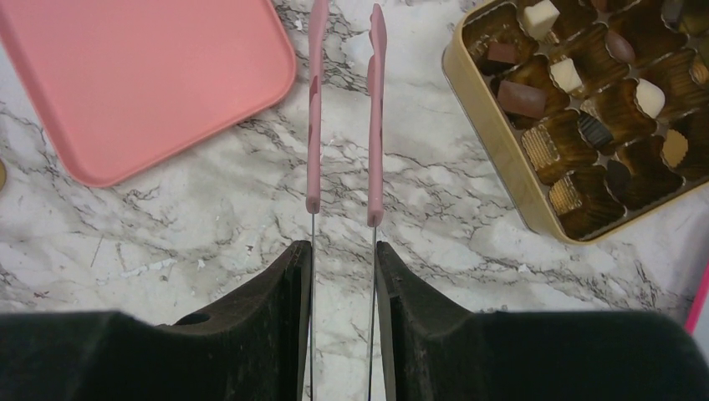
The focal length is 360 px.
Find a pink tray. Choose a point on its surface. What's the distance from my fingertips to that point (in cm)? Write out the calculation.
Where the fingertips would meet: pixel (343, 249), depth ≈ 14.9 cm
Pink tray: pixel (144, 73), depth ≈ 31.1 cm
Ahead = object depth - fingertip depth = 31.1 - 14.9 = 16.2 cm
Right of the fingertips ≈ -17.8 cm
Down from the fingertips ≈ -13.1 cm
Distance = √(ahead² + right² + down²) = √(16.2² + (-17.8)² + (-13.1)²) = 27.4 cm
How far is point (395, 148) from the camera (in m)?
0.306
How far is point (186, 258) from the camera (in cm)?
32.0
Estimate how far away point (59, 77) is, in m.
0.314
